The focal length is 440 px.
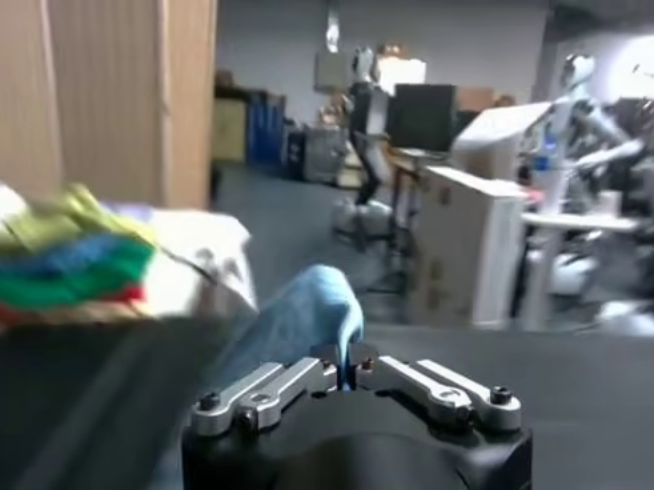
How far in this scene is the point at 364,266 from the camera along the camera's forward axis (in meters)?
3.225

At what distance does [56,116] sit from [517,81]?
22.482 ft

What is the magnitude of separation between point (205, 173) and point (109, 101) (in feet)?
2.375

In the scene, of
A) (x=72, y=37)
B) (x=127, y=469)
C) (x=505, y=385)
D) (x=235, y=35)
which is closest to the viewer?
(x=127, y=469)

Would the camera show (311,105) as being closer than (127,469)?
No

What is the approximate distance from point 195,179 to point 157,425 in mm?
2145

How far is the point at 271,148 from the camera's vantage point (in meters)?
7.754

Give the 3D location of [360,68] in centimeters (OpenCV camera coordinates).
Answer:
(28.1, -148.8, 369.2)

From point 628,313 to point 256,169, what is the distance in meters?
5.792

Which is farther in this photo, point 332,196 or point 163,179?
point 332,196

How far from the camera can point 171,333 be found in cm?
58.5

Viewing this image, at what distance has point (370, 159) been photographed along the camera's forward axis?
3706 millimetres

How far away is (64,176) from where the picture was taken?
2.048m

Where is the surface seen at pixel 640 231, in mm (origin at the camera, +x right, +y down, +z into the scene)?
(1174, -52, 1633)

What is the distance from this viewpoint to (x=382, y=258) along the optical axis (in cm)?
342.1

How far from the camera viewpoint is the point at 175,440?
408 millimetres

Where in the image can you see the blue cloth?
(299, 321)

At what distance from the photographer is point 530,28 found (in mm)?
6716
